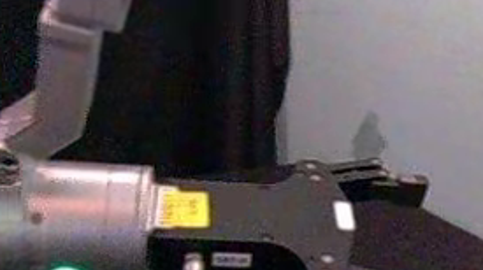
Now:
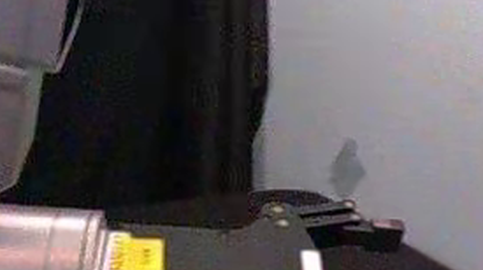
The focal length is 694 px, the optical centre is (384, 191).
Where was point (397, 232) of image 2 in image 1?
[422, 187]
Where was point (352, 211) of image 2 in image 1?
[379, 167]
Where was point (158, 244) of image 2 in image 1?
[204, 196]
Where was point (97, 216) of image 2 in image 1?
[148, 171]
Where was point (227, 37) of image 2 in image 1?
[249, 16]
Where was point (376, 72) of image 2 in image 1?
[395, 46]
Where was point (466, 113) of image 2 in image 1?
out of view
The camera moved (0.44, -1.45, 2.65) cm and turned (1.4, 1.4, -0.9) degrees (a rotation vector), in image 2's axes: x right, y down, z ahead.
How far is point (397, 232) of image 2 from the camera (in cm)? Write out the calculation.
Match in image 1: (422, 187)
Lens distortion: small
Corrected for the turn = (422, 187) rotated by (-1.4, -1.4, 0.9) degrees = (405, 204)
Disparity in y = 204 - 232 = -28 px
Pixels from centre = 204 - 191 = 13 px
Depth = (focal length * move down - pixels from centre * move ahead) / disparity = (694 * (-1.45) - 13 * 2.65) / (-28) = (-1006.3 - 34.45) / (-28) = -1040.75 / (-28) = 37.2 cm
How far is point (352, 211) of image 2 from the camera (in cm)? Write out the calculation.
Match in image 1: (379, 167)
Lens distortion: small
Corrected for the turn = (379, 167) rotated by (-1.4, -1.4, 0.9) degrees = (362, 184)
Disparity in y = 184 - 211 = -27 px
Pixels from centre = 184 - 191 = -7 px
Depth = (focal length * move down - pixels from centre * move ahead) / disparity = (694 * (-1.45) - (-7) * 2.65) / (-27) = (-1006.3 - (-18.55)) / (-27) = -987.75 / (-27) = 36.6 cm
